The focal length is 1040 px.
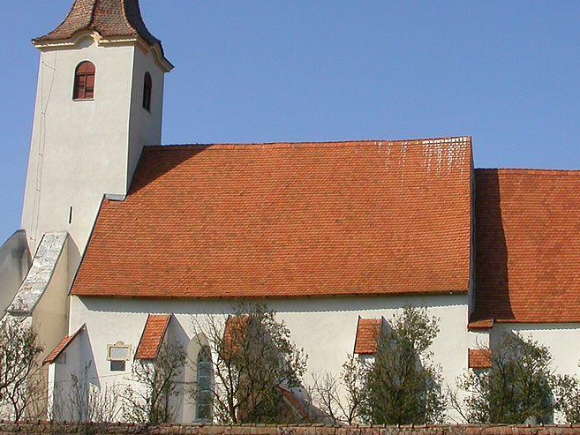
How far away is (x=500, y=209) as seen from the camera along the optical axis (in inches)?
1101

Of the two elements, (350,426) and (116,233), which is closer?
(350,426)

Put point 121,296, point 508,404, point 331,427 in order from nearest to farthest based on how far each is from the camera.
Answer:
point 331,427 < point 508,404 < point 121,296

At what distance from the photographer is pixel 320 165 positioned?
96.1ft

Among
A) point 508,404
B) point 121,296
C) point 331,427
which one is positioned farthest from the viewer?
point 121,296

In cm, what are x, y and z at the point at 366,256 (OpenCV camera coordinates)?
(194, 98, 2634)

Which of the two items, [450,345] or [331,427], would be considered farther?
[450,345]

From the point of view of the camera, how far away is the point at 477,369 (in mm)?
23885

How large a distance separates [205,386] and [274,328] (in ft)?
8.94

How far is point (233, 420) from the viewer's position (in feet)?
73.7

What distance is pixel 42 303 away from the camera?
90.1 ft

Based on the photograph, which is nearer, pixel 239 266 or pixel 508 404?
pixel 508 404

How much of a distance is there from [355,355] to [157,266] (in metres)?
5.94

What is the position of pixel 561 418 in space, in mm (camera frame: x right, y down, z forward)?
(6135, 4565, 23539)

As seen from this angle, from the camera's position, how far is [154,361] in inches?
983

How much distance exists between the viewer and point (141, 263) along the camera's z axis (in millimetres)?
27328

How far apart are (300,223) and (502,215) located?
5.44 metres

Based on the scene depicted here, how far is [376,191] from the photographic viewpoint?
2811 cm

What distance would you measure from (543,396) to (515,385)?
699 mm

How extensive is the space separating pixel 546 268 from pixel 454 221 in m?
2.63

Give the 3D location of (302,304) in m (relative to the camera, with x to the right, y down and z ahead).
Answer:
(0.31, 2.15, 25.95)

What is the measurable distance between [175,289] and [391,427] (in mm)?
11343

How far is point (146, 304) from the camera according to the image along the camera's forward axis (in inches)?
1051
